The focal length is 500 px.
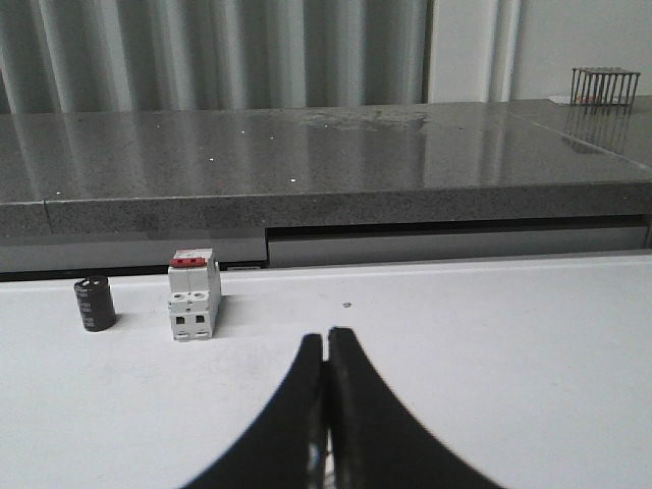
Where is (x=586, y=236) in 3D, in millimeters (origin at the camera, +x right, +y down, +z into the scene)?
(319, 5, 613)

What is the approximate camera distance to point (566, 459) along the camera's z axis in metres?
0.331

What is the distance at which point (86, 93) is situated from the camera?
41.91 inches

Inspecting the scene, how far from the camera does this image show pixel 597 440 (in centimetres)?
34.5

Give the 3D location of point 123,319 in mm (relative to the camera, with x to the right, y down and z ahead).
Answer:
(-195, 85, 495)

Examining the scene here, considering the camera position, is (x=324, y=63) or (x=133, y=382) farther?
(x=324, y=63)

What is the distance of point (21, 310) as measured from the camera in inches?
20.42

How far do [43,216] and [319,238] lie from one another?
30.1 cm

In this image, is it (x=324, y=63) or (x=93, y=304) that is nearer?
(x=93, y=304)

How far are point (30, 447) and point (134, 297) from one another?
0.204m

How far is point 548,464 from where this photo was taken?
328 mm

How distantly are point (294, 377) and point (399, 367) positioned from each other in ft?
1.144

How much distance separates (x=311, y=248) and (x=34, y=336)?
293 mm

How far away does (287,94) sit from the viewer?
107.7 cm

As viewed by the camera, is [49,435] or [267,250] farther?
[267,250]

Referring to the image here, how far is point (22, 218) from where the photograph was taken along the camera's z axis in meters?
0.545

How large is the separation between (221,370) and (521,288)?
32.5cm

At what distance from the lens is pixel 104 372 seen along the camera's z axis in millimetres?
421

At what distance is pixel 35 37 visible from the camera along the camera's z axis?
1.025 metres

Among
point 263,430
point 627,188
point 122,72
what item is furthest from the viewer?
point 122,72

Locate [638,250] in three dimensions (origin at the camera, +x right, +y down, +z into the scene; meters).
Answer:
(0.388, 0.021, 0.623)

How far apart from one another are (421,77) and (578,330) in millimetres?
744

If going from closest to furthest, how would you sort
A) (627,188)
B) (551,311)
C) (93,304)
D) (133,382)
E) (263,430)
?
1. (263,430)
2. (133,382)
3. (93,304)
4. (551,311)
5. (627,188)
